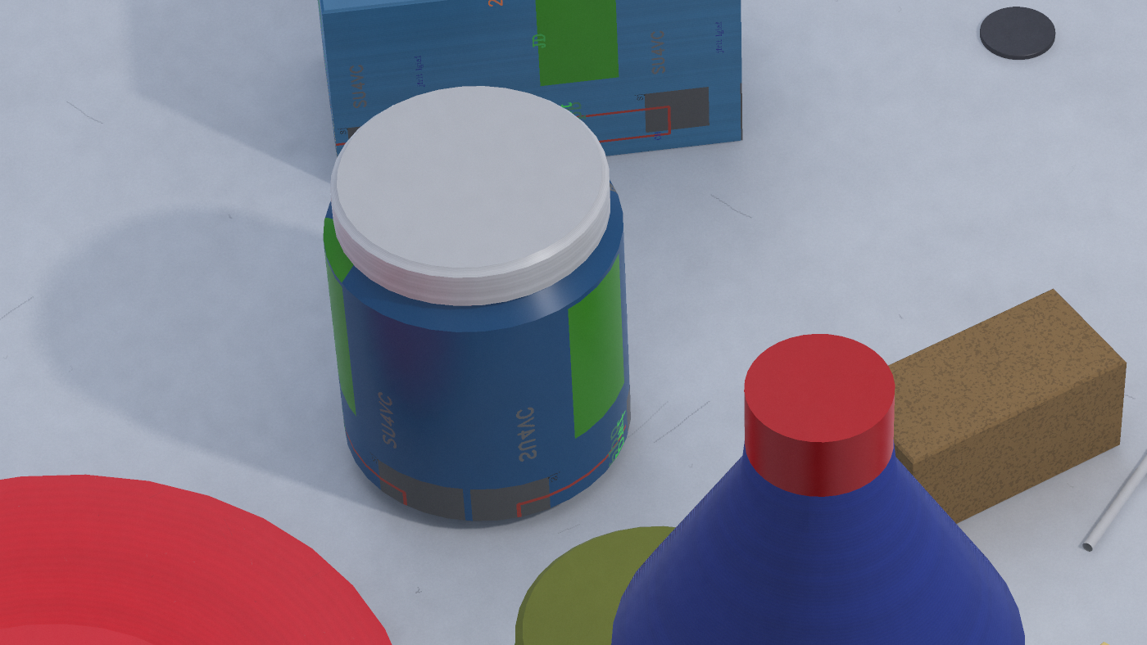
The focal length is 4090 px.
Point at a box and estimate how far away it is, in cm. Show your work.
Pixel: (1007, 404)
Opposite edges: (971, 327), (1045, 480)
Apparent size = √((1045 - 971)² + (480 - 327)²) = 170 px
True size ≈ 5.1 cm
Distance = focal length · true size / apparent size = 4090 · 5.1 / 170 = 122.7 cm
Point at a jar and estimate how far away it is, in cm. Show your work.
Pixel: (478, 303)
Opposite edges: (467, 87), (485, 519)
Apparent size = √((485 - 467)² + (519 - 87)²) = 432 px
True size ≈ 12.7 cm
Distance = focal length · true size / apparent size = 4090 · 12.7 / 432 = 120.2 cm
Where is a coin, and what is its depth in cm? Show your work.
Pixel: (1017, 33)
Opposite edges: (980, 33), (1054, 33)
Apparent size = 1054 - 980 = 74 px
True size ≈ 2.5 cm
Distance = focal length · true size / apparent size = 4090 · 2.5 / 74 = 138.2 cm
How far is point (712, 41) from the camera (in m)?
1.29
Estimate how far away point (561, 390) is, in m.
1.18
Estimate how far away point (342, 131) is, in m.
1.30
